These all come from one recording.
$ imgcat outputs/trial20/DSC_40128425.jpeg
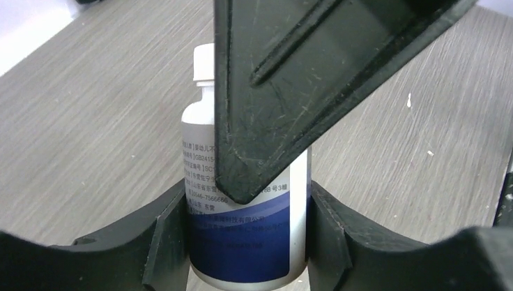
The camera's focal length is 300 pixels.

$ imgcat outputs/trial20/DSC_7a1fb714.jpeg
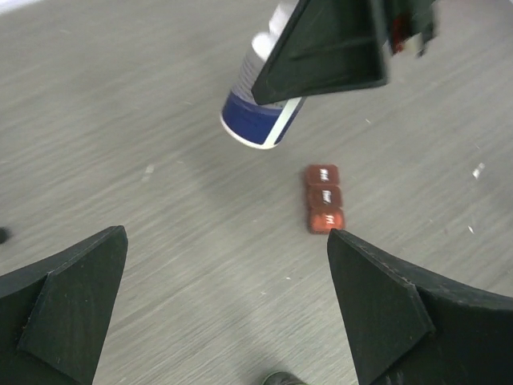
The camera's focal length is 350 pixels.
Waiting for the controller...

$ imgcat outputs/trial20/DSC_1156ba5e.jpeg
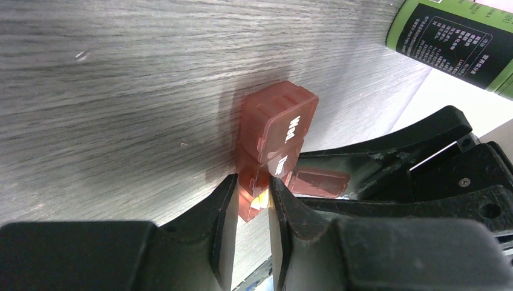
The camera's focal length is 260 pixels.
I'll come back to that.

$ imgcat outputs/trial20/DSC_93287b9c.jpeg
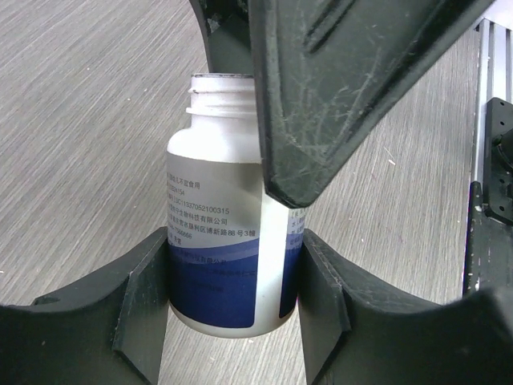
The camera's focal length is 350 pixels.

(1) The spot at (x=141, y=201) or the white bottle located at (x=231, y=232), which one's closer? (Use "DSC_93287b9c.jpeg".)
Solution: The white bottle located at (x=231, y=232)
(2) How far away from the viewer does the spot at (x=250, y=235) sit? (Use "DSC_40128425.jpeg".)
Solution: 102mm
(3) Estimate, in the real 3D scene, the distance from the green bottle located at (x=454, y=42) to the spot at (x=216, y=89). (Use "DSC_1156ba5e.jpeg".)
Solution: 186mm
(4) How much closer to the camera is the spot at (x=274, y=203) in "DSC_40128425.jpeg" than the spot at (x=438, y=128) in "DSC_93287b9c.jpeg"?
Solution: 344mm
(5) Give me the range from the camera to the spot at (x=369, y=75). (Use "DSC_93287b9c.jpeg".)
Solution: 80mm
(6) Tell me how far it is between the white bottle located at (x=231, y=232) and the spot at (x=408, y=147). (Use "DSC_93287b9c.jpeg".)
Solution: 367mm
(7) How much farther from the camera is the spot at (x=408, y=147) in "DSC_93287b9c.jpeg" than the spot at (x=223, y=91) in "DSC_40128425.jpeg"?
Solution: 331mm
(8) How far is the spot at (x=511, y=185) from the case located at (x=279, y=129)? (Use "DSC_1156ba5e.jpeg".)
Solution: 118mm
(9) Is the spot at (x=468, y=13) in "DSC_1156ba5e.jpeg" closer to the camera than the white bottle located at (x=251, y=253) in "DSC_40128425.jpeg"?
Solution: No
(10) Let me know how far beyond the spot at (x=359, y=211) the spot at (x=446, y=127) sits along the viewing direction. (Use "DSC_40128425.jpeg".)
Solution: 61mm
